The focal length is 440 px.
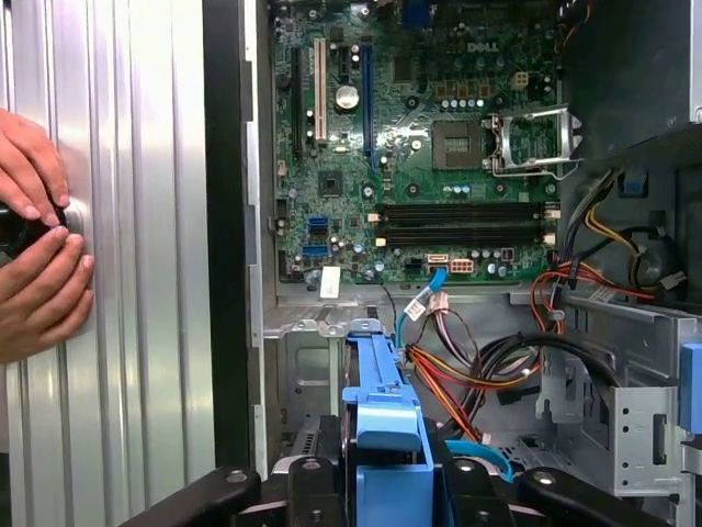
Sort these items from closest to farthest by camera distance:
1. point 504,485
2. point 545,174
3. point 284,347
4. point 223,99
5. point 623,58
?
point 504,485 < point 223,99 < point 623,58 < point 545,174 < point 284,347

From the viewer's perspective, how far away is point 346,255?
0.378 metres

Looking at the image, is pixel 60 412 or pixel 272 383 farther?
pixel 60 412

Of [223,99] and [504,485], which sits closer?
[504,485]

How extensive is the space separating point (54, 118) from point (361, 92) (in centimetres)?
28.8

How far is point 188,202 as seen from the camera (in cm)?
40.2

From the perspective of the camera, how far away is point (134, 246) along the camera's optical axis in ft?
1.330

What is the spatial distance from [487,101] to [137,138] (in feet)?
1.043

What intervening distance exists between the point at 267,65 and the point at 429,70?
0.454 ft

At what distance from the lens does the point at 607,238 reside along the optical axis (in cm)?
37.9

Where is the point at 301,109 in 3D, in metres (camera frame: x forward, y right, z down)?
(0.371, -0.043, -0.137)

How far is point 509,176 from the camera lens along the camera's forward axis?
0.365 metres

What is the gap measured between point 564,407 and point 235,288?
0.888ft

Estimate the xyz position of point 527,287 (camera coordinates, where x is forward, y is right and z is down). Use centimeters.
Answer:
(38.4, 15.6, 1.6)

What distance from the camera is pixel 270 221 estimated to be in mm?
362

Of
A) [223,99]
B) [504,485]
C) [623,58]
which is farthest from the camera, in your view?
[623,58]

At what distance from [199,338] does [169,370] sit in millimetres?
42

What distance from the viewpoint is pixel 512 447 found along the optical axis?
0.384m

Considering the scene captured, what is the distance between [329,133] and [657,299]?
0.304 m

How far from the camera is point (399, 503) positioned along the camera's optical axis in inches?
4.47

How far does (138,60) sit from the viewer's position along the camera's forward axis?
15.64 inches

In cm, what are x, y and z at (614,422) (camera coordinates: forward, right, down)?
(23.4, 14.4, 8.3)

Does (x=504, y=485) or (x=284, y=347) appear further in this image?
(x=284, y=347)
